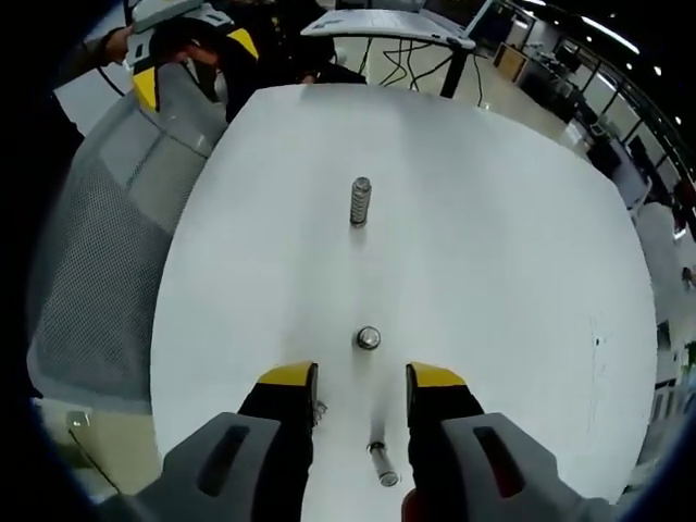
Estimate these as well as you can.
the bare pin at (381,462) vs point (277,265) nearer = bare pin at (381,462)
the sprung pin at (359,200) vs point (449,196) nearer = sprung pin at (359,200)
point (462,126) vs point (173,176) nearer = point (173,176)
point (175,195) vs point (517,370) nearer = point (517,370)
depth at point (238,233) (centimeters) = 21
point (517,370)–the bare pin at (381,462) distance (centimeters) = 16
